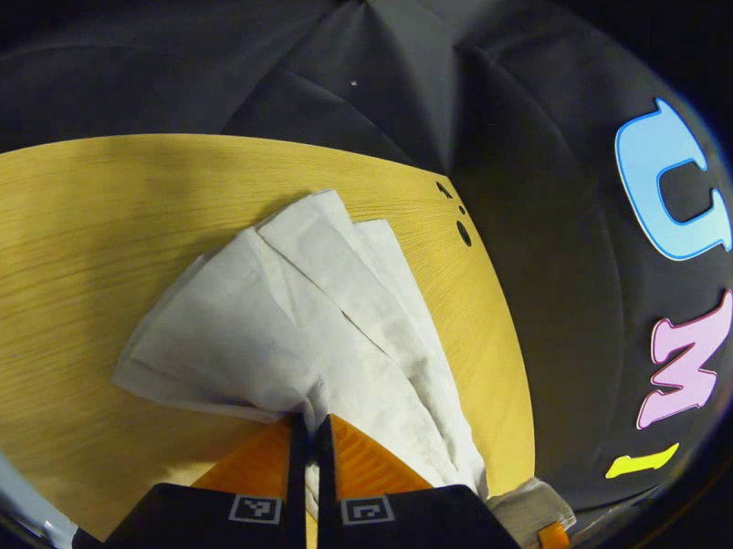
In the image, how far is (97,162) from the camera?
93 mm

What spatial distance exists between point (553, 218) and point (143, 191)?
636mm

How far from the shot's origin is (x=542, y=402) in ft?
1.992

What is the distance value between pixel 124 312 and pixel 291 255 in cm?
10.0

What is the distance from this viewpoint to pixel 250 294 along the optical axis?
0.435 ft

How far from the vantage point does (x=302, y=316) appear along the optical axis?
0.158m

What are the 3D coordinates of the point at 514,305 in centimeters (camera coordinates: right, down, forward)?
(36.2, 7.9, 64.2)

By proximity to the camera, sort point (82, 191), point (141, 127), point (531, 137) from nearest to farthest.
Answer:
point (82, 191) → point (141, 127) → point (531, 137)

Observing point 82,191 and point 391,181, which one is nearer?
point 82,191

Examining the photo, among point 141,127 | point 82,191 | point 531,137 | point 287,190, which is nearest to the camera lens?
point 82,191

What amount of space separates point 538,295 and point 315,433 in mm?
629

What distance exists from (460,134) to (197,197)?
646 mm

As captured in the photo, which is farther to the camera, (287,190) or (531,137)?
(531,137)

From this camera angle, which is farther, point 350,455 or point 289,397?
point 289,397

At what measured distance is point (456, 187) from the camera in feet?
2.216

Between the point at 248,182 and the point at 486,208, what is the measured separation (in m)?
0.594

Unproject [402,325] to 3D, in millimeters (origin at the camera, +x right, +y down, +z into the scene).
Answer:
(28, 43, 216)

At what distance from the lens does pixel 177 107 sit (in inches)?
13.86

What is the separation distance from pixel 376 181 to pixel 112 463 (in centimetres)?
35.0

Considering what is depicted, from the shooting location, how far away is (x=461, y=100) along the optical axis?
0.516 meters

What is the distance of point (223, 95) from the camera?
1.300 feet

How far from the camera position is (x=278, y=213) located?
17.4 centimetres

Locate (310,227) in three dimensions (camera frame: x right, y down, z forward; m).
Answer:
(-0.036, -0.035, 0.186)
